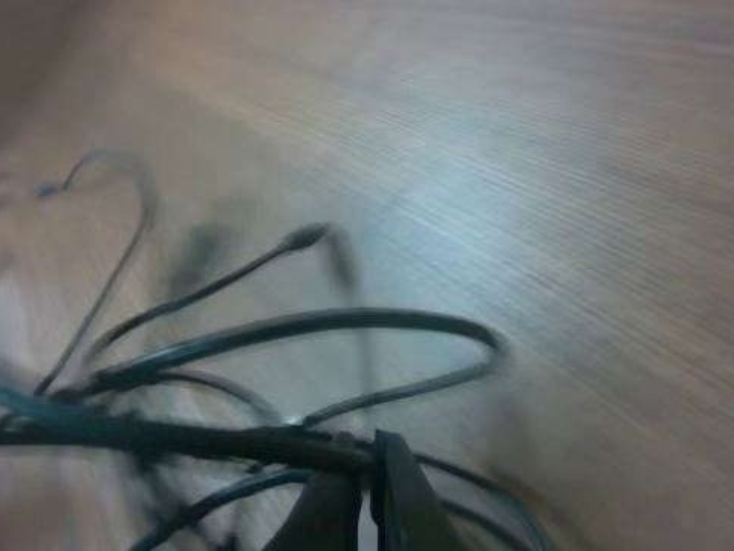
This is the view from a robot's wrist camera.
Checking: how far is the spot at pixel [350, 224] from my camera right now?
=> 25 centimetres
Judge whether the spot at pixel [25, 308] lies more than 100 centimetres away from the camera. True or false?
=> false
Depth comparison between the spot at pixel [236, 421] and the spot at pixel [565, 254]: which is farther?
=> the spot at pixel [236, 421]
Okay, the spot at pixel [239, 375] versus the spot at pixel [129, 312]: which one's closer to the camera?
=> the spot at pixel [239, 375]
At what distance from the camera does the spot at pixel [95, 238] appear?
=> 41 centimetres
